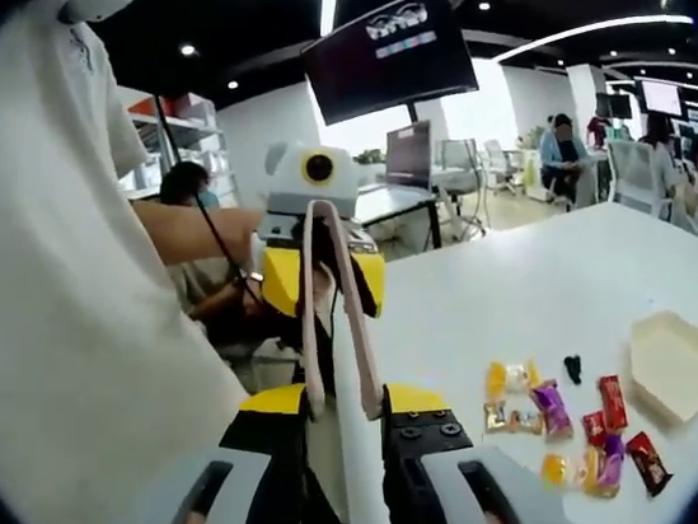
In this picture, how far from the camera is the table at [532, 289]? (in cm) 43.2 cm
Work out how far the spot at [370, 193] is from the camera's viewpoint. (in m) 1.080 m
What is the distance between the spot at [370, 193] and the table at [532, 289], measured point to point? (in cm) 77.5 cm
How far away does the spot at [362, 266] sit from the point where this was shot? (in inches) 5.9 in
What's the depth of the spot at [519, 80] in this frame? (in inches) 137.7 in
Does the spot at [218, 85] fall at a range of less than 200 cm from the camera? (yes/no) no
